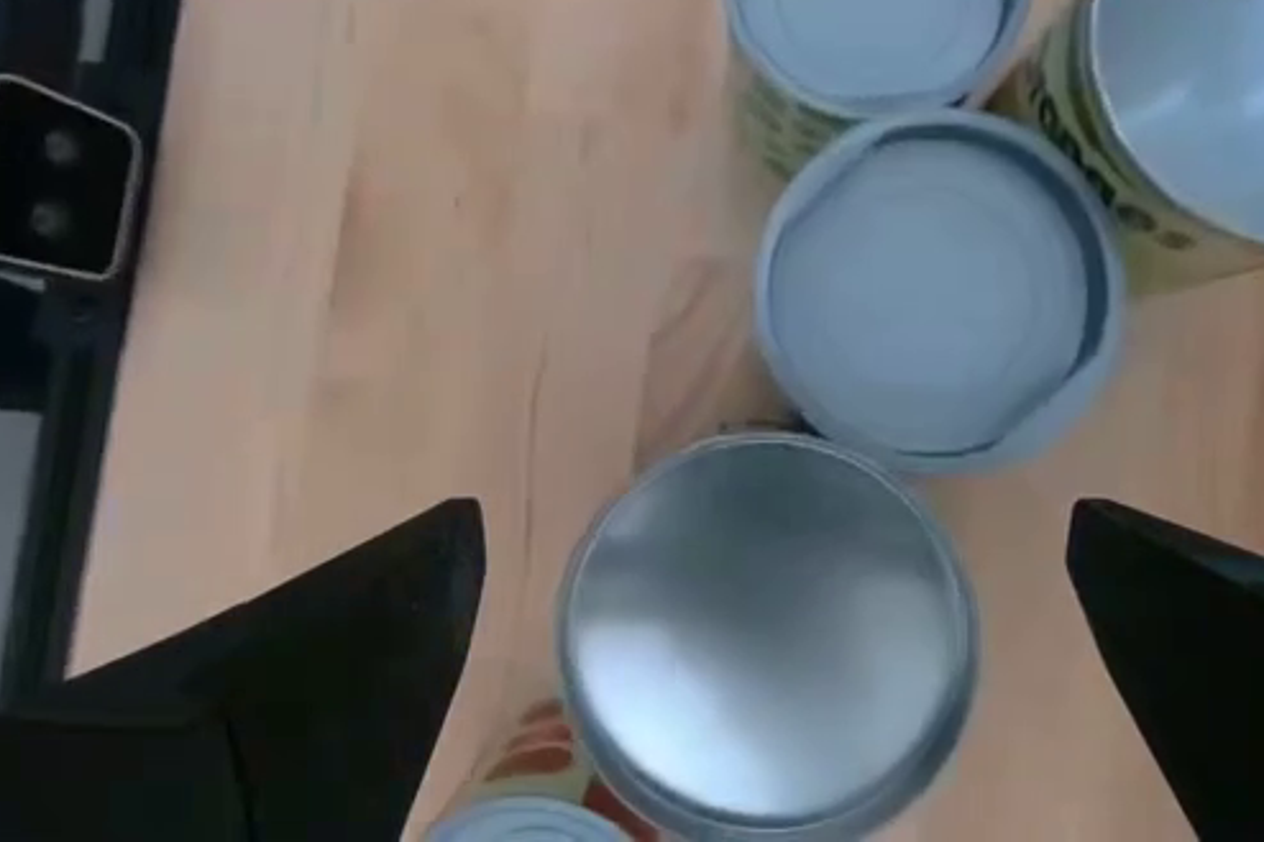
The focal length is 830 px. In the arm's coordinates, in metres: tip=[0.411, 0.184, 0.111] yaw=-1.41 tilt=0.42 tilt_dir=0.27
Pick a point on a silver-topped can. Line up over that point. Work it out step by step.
Silver-topped can: at (763, 623)
Spot straight below the gripper: (783, 511)
Error right in the picture ≈ -0.004 m
Error up in the picture ≈ -0.017 m
Picture right, in the arm's axes = (cos(yaw), sin(yaw)) = (cos(-1.41), sin(-1.41)) = (0.160, -0.987)
Picture up, in the arm's axes = (-sin(yaw), cos(yaw)) = (0.987, 0.160)
Move = error right × picture right + error up × picture up = -0.004 × (0.160, -0.987) + (-0.017) × (0.987, 0.160) = (-0.017, 0.001) m
Goal = tip + move = (0.411, 0.184) + (-0.017, 0.001) = (0.394, 0.185) m
Distance to move = √((-0.017)² + 0.001²) = 0.017 m
Lined up already (within 0.02 m)? 0.017 < 0.02, so yes
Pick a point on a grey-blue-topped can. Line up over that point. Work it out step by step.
Grey-blue-topped can: at (935, 285)
Spot straight below the gripper: (783, 511)
Error right in the picture ≈ 0.028 m
Error up in the picture ≈ 0.039 m
Picture right, in the arm's axes = (cos(yaw), sin(yaw)) = (cos(-1.41), sin(-1.41)) = (0.160, -0.987)
Picture up, in the arm's axes = (-sin(yaw), cos(yaw)) = (0.987, 0.160)
Move = error right × picture right + error up × picture up = 0.028 × (0.160, -0.987) + 0.039 × (0.987, 0.160) = (0.043, -0.021) m
Goal = tip + move = (0.411, 0.184) + (0.043, -0.021) = (0.454, 0.163) m
Distance to move = √(0.043² + (-0.021)²) = 0.048 m
Lined up already (within 0.02 m)? 0.048 ≥ 0.02, so no
